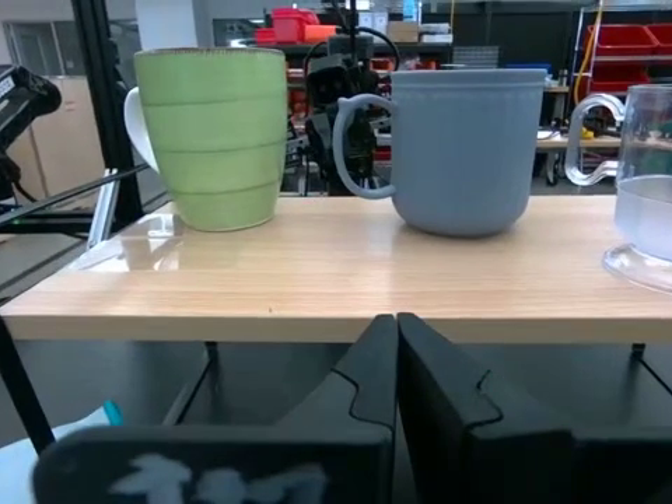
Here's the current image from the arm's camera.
The z-distance from the camera to the surface at [455, 261] is 23.7 cm.
Relative to the camera, the surface at [269, 200] sits at a depth of 30.4 cm.
Between the board at [396, 280] and the surface at [335, 81], the greater distance from the camera belongs to the surface at [335, 81].
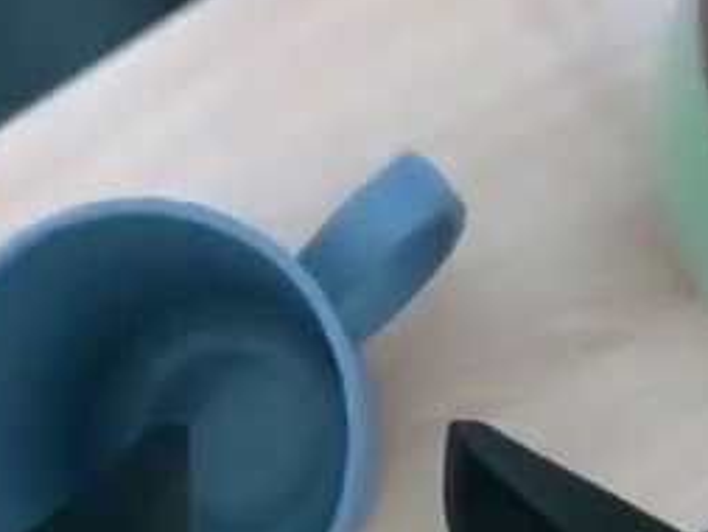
The z-distance from the camera to the long light-wood shelf at [513, 107] is 24.6 cm.
Relative to the camera, the surface at [407, 68] sits at a depth of 25.2 cm.
Between the surface at [48, 35] and the surface at [586, 410], the greater distance from the camera belongs to the surface at [48, 35].
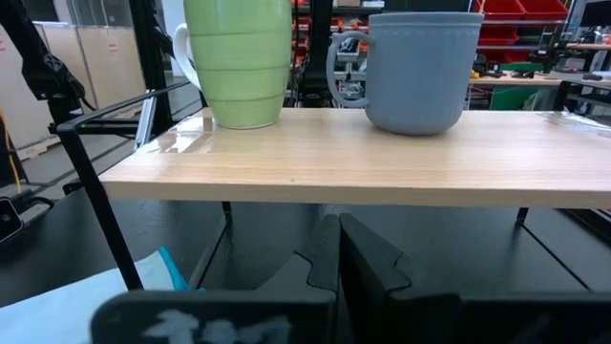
The z-distance from the camera to the long light-wood shelf at [363, 158] is 21.9 cm.
Relative to the camera, the surface at [182, 276] sits at a depth of 33.1 cm.
Between the surface at [34, 68] and the surface at [492, 36], the greater distance from the camera belongs to the surface at [492, 36].
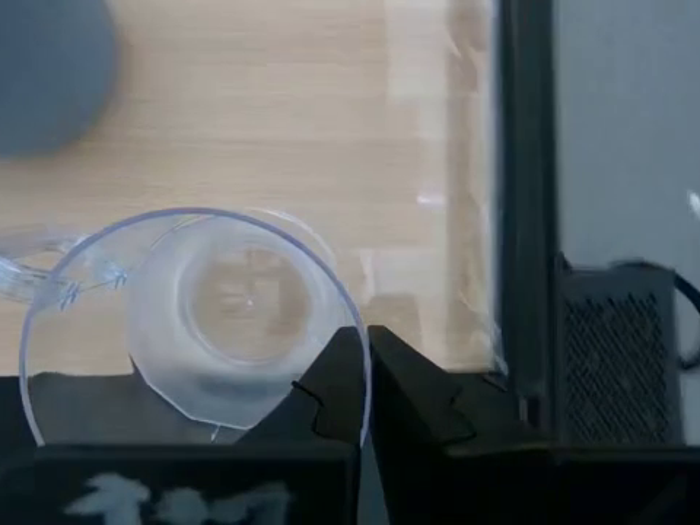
The z-distance from the camera to the cup at [219, 314] is 17.1 cm.
Relative to the camera, the surface at [401, 403] sits at a depth of 7.4 cm.
Between the surface at [665, 327] and the surface at [573, 199], the greater distance from the camera belongs to the surface at [573, 199].
